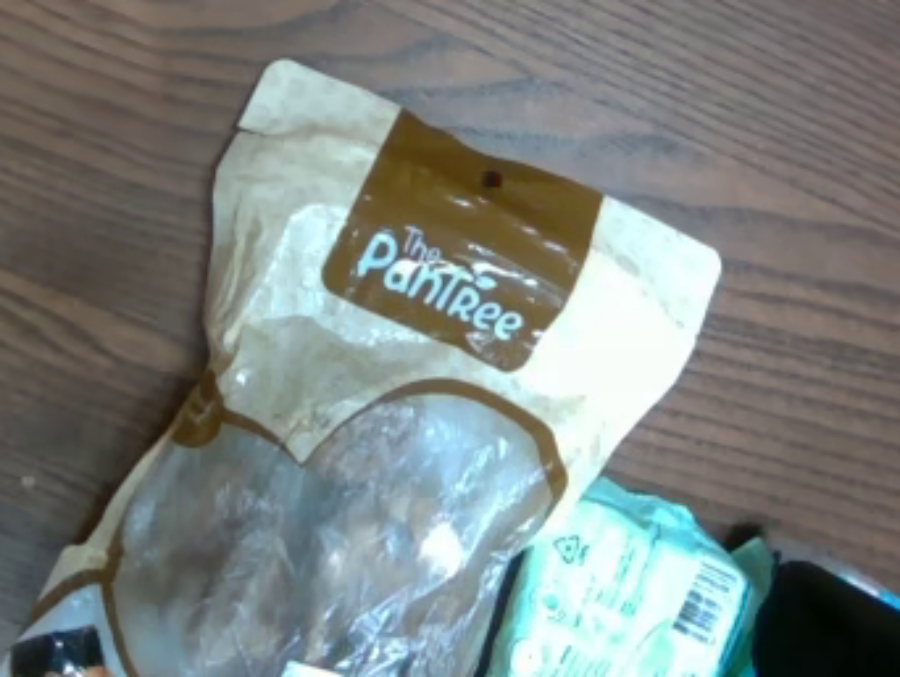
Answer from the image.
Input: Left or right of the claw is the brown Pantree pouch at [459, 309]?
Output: right
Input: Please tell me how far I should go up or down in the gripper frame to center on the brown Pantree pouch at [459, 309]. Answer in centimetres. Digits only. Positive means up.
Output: -4.1
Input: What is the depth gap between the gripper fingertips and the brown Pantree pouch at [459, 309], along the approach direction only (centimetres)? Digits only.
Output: 15.4
